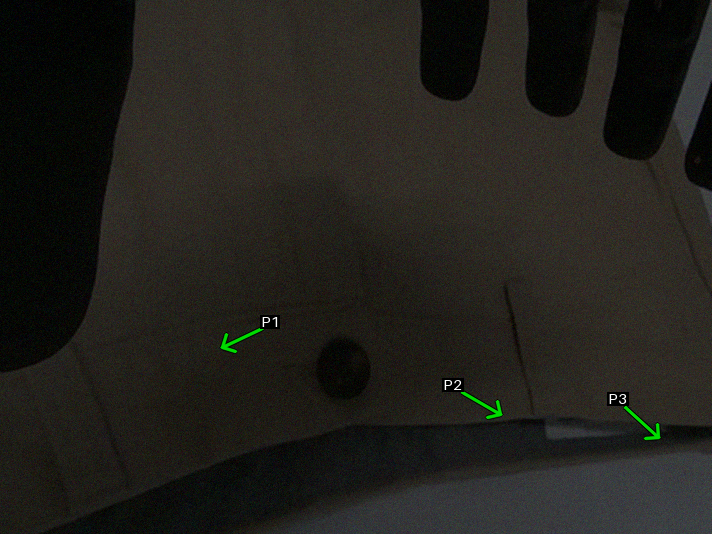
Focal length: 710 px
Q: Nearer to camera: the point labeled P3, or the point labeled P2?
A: the point labeled P2
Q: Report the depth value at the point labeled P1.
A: 0.201 metres
